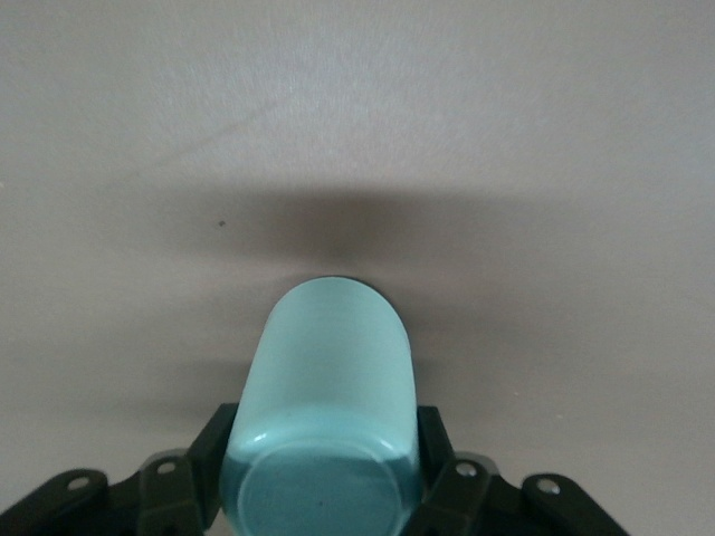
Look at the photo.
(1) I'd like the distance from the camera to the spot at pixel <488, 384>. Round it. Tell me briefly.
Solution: 8 in from the camera.
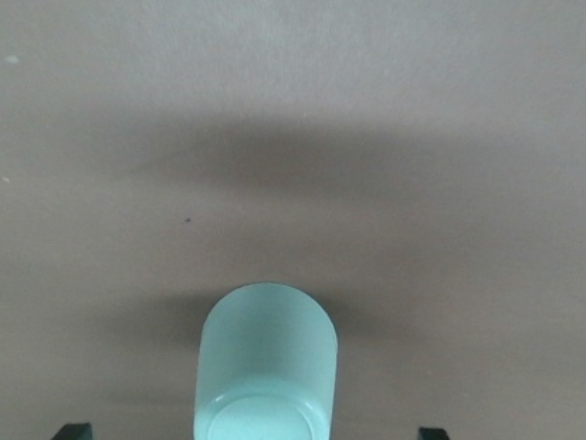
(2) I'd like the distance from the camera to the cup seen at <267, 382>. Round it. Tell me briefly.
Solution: 8 in from the camera.
